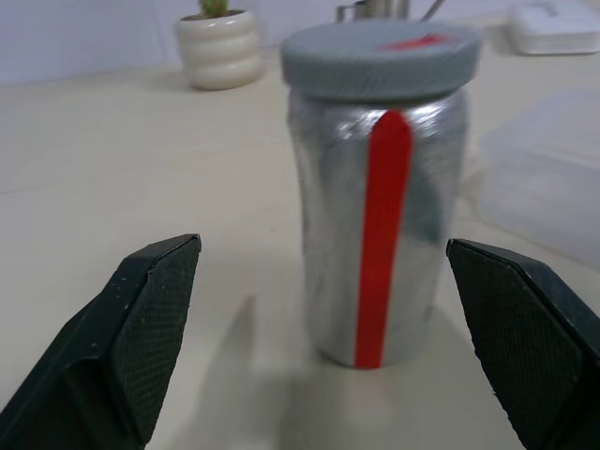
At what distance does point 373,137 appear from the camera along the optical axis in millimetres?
85

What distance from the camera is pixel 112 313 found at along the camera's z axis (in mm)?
63

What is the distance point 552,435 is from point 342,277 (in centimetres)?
6.4

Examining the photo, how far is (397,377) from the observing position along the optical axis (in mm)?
133

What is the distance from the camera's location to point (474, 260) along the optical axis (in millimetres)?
88

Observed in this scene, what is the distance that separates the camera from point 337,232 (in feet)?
0.344

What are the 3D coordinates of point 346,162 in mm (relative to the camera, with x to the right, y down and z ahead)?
(11, -16, 91)

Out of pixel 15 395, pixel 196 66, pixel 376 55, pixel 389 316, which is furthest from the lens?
pixel 196 66

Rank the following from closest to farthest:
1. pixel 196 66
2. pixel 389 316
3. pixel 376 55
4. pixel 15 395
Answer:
pixel 15 395 → pixel 376 55 → pixel 389 316 → pixel 196 66

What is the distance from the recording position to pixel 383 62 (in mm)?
80

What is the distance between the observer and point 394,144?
0.282 ft

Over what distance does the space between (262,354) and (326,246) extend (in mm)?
65

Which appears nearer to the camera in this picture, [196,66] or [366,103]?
[366,103]

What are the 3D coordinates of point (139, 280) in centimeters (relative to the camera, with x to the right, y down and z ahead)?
(-3.0, 1.0, 7.0)

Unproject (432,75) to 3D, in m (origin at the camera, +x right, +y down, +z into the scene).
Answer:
(0.030, -0.034, 0.082)

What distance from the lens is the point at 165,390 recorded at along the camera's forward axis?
76 millimetres

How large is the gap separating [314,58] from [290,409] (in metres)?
0.114

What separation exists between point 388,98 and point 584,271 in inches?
6.10

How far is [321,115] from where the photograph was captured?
0.294 feet

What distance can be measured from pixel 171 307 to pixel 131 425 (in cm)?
2.3

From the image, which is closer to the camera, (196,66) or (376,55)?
(376,55)

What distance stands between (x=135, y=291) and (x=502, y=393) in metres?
0.076

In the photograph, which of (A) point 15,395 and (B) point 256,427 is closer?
(A) point 15,395
